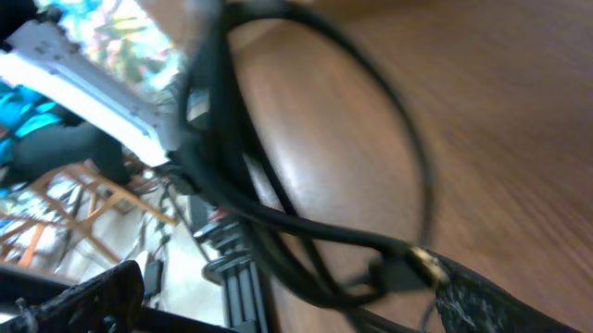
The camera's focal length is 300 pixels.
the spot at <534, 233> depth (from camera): 31.3 centimeters
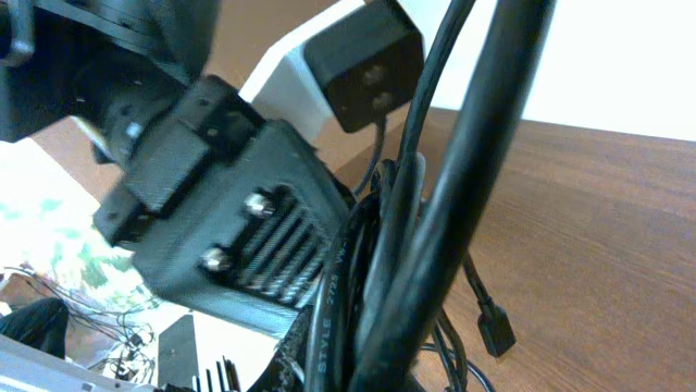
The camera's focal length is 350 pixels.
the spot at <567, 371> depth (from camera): 35.7 centimeters
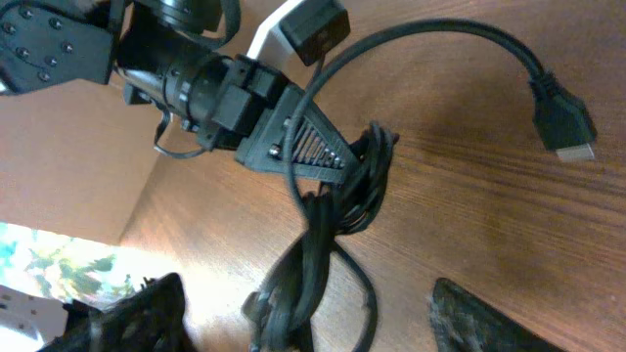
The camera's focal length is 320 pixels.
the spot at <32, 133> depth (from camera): 75.6 centimeters
